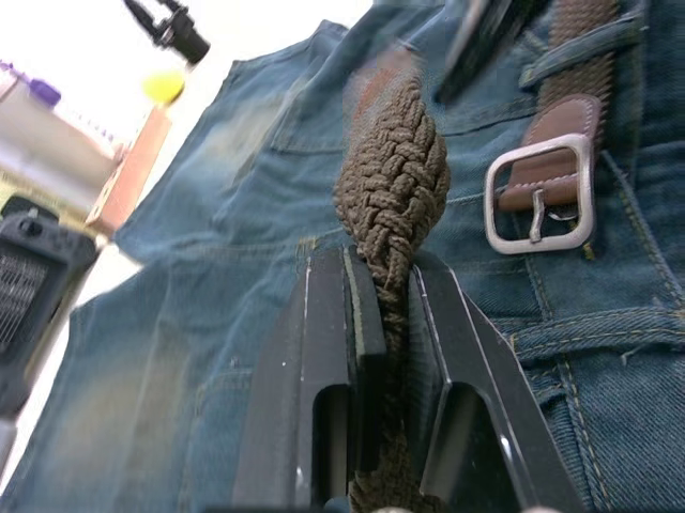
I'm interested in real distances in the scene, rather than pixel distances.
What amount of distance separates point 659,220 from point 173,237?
1.201 feet

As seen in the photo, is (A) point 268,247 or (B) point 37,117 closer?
(A) point 268,247

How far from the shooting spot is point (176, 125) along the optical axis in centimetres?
61.8

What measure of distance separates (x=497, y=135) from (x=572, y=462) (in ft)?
0.550

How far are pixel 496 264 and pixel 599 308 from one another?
0.155ft

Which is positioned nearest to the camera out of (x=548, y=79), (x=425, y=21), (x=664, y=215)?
(x=664, y=215)

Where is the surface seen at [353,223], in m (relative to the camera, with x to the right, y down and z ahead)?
(0.003, -0.006, 0.086)

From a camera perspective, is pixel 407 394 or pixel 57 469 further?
pixel 57 469

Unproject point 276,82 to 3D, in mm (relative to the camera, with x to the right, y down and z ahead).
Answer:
(-70, -188, 467)

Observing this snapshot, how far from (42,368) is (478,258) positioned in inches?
18.73

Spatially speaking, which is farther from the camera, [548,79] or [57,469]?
[57,469]

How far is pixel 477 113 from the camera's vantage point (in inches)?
9.78

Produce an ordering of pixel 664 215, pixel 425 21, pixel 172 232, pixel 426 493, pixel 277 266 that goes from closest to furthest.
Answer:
pixel 426 493 → pixel 664 215 → pixel 277 266 → pixel 425 21 → pixel 172 232

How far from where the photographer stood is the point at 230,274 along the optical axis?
0.983 feet

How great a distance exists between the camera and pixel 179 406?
0.890ft

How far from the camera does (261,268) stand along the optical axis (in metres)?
0.286

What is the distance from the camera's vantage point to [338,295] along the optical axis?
0.069 metres

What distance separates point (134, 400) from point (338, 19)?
42.3cm

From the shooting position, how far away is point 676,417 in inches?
4.52

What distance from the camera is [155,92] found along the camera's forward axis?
637 mm

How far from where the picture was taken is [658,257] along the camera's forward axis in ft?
0.463

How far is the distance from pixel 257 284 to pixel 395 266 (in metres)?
0.218

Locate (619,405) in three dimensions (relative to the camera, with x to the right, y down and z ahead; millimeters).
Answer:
(84, 46, 124)
